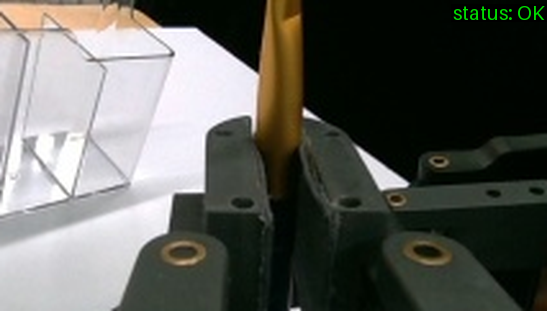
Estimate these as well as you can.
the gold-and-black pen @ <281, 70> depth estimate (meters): 0.09
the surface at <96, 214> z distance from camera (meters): 0.28
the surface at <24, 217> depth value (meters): 0.26
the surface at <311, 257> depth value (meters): 0.09
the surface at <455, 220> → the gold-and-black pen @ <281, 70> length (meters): 0.07
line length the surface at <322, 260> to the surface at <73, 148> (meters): 0.20
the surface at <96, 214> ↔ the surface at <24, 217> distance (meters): 0.04
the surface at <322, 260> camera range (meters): 0.08
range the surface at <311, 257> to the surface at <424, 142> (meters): 1.03
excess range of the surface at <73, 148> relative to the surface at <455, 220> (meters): 0.12
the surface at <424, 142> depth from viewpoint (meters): 1.08
